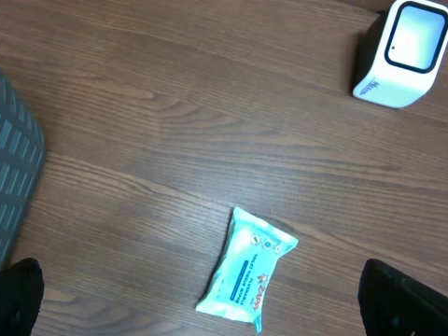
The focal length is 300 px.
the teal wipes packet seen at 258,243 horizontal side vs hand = right
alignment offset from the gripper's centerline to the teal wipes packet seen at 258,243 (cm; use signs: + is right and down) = 7.5, 17.3
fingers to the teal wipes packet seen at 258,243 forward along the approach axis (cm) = 22.4
